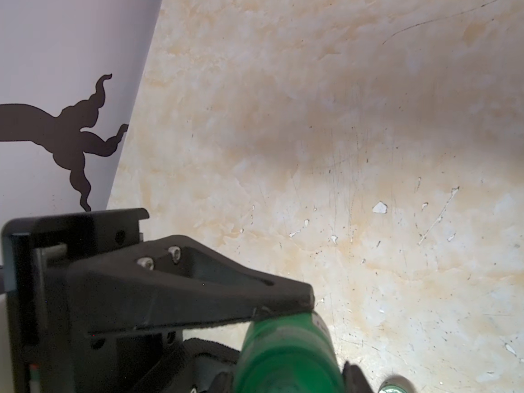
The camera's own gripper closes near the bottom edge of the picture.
Need the left-right offset of the green paint jar at column 289, row 387 wrt the fingertips.

Right: 0.1 centimeters

what depth is the green paint jar at column 289, row 387 at
(A) 3.2 centimeters (B) 2.0 centimeters (C) 8.1 centimeters (D) 5.1 centimeters

C

